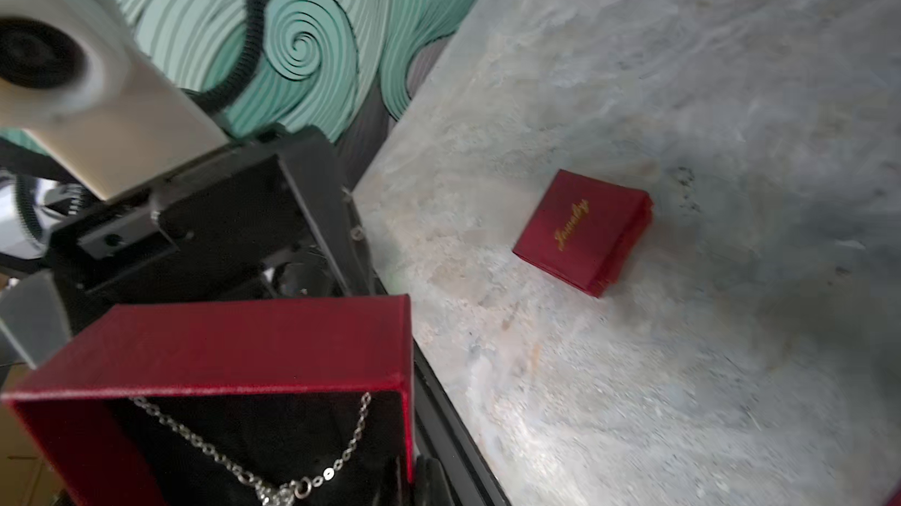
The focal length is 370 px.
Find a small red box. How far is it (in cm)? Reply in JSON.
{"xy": [586, 226], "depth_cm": 30.7}
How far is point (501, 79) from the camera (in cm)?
49.7
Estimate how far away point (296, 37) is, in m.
0.593
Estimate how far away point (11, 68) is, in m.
0.096
